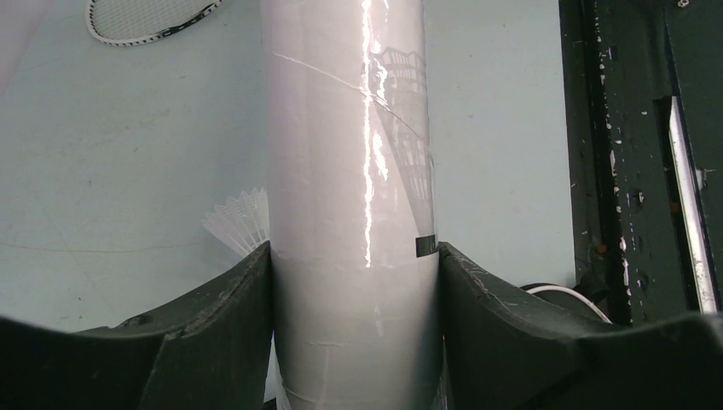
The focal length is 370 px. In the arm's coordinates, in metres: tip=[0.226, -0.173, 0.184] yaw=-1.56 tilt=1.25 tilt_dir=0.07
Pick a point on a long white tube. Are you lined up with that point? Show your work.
Long white tube: at (355, 255)
Spot straight below the gripper: (359, 250)
Gap right in the image ≈ 0.007 m
Gap up in the image ≈ -0.012 m
Image right, in the arm's axes = (cos(yaw), sin(yaw)) = (cos(-1.56), sin(-1.56)) = (0.011, -1.000)
Image up, in the arm's axes = (-sin(yaw), cos(yaw)) = (1.000, 0.011)
Move = gap right * image right + gap up * image up = 0.007 * (0.011, -1.000) + (-0.012) * (1.000, 0.011) = (-0.012, -0.007) m
New position = tip + move = (0.226, -0.173) + (-0.012, -0.007) = (0.214, -0.180) m
Length of the move = sqrt((-0.012)^2 + (-0.007)^2) = 0.014 m
Lined up (within 0.02 m)? 0.014 < 0.02, so yes
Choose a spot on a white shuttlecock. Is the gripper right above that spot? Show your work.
White shuttlecock: at (237, 222)
Spot straight below the gripper: (359, 250)
Gap right in the image ≈ -0.136 m
Gap up in the image ≈ 0.065 m
Image right, in the arm's axes = (cos(yaw), sin(yaw)) = (cos(-1.56), sin(-1.56)) = (0.011, -1.000)
Image up, in the arm's axes = (-sin(yaw), cos(yaw)) = (1.000, 0.011)
Move = gap right * image right + gap up * image up = -0.136 * (0.011, -1.000) + 0.065 * (1.000, 0.011) = (0.064, 0.137) m
New position = tip + move = (0.226, -0.173) + (0.064, 0.137) = (0.290, -0.036) m
Length of the move = sqrt(0.064^2 + 0.137^2) = 0.151 m
Lined up (within 0.02 m)? 0.151 >= 0.02, so no
